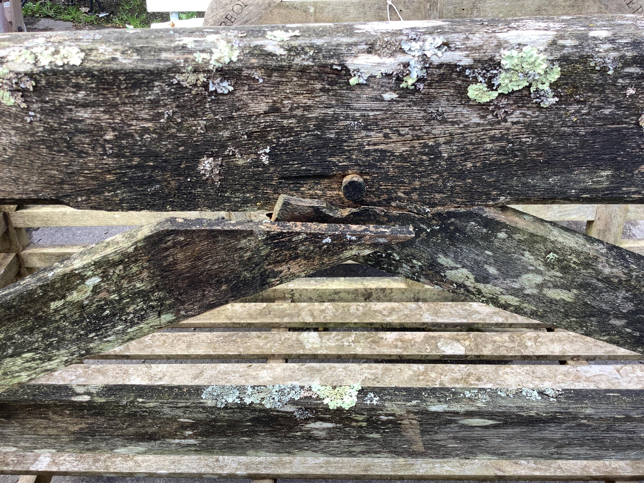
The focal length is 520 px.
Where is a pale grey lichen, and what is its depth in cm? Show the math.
Position in the image: (253, 394)
Endpoints: (201, 395), (301, 394)
Span in the image = sqrt((301 - 201)**2 + (395 - 394)**2) = 100 px
True span ~ 6.7 cm
Depth = focal length * true span / span in the image = 520 * 6.7 / 100 = 34.8 cm
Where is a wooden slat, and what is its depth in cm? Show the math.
Position in the image: (364, 317)
Endpoints: (176, 324), (547, 324)
Span in the image = 547 - 176 = 371 px
True span ~ 41.3 cm
Depth = focal length * true span / span in the image = 520 * 41.3 / 371 = 57.9 cm
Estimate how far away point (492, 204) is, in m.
0.259
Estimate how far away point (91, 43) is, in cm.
22.8
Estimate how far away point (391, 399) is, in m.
0.345
